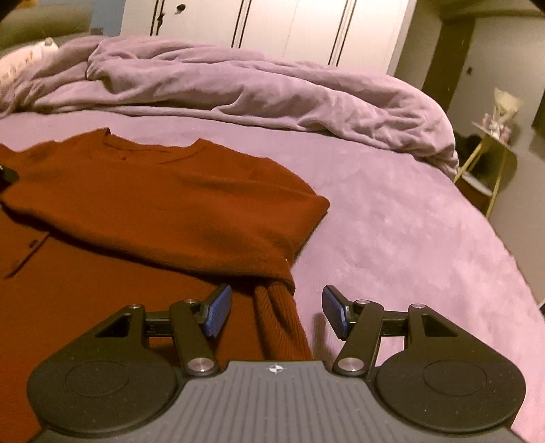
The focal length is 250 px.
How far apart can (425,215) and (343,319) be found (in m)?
0.31

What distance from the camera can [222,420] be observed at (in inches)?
1.55

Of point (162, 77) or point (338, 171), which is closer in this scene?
point (338, 171)

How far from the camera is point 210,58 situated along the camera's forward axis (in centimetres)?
68.8

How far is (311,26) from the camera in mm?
1504

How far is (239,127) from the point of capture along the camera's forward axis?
1.501ft

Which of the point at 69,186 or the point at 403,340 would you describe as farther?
the point at 69,186

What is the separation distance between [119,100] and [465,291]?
716 millimetres

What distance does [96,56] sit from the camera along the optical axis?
471 mm

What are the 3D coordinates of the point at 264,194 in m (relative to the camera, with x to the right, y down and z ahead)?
(-0.011, -0.036, 0.244)

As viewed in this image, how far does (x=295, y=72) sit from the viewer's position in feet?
1.86

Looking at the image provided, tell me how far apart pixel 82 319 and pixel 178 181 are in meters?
0.15

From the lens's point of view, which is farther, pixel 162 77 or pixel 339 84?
pixel 339 84

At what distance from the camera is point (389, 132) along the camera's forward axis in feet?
1.76

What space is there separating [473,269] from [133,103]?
0.71 meters

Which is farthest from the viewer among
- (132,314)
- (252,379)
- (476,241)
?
(476,241)

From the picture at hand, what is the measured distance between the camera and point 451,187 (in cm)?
48.8

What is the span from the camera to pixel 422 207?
34.7 cm

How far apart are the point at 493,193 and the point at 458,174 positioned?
37.6 centimetres

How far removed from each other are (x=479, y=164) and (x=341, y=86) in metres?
1.82

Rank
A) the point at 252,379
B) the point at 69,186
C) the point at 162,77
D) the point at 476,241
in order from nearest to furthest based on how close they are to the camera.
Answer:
1. the point at 252,379
2. the point at 69,186
3. the point at 476,241
4. the point at 162,77

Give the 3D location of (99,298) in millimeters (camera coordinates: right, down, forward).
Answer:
(-117, 44, 134)

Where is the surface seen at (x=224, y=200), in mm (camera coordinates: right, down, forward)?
(-46, -28, 226)
